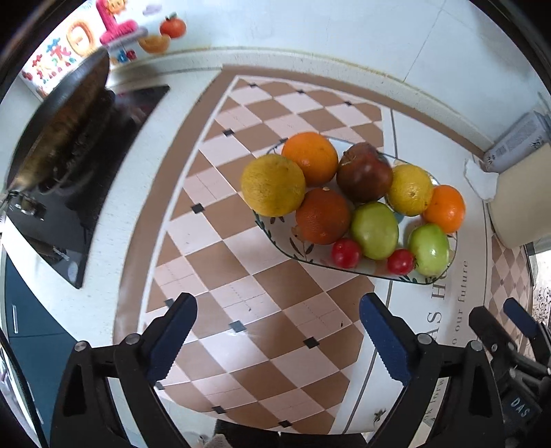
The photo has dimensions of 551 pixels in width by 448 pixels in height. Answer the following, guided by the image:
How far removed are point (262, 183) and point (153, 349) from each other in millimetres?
139

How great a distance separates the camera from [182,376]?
195 millimetres

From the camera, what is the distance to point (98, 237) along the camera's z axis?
0.766 ft

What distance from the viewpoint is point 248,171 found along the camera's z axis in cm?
17.2

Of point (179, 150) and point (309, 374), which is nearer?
point (309, 374)

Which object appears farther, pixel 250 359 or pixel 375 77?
pixel 375 77

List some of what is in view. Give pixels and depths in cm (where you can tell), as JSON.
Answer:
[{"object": "grey can", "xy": [517, 141]}, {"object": "dark wok", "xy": [59, 128]}, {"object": "plate", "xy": [296, 243], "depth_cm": 22.1}, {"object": "checkered mat", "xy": [241, 241], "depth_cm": 23.6}]

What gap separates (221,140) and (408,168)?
0.244 metres

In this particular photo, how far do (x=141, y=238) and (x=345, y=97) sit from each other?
389mm

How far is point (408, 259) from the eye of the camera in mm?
189

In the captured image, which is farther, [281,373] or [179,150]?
[179,150]

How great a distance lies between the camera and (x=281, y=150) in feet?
0.772

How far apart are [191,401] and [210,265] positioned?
18.2 cm

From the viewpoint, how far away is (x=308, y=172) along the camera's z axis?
20.3cm

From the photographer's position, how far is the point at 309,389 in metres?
0.195

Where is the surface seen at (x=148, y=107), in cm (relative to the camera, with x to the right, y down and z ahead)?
(-24.2, -23.9, 29.0)

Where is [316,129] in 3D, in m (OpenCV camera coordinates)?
(0.058, -0.152, 0.276)

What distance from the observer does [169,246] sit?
233mm
